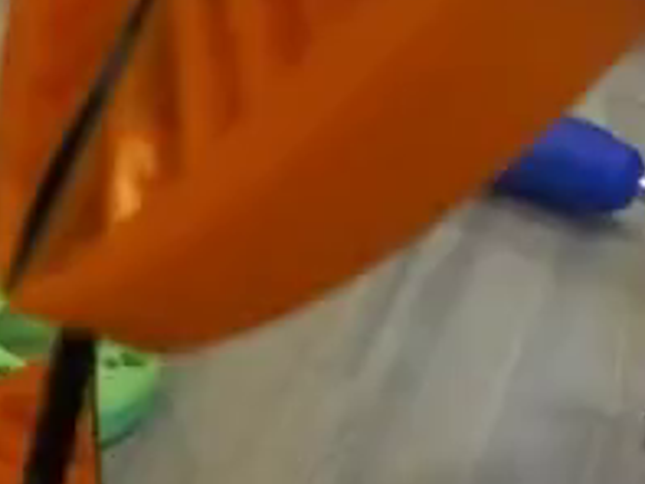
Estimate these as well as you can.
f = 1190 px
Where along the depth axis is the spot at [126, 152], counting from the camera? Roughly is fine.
Roughly 10 centimeters.
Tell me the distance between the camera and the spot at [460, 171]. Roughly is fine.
It's 9 centimeters away.
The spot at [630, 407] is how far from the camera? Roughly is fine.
Looks like 52 centimeters.
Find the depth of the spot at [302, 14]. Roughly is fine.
Its depth is about 9 centimeters.
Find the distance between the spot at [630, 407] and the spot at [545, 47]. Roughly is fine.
roughly 46 centimeters
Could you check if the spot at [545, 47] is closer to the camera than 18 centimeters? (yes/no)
yes
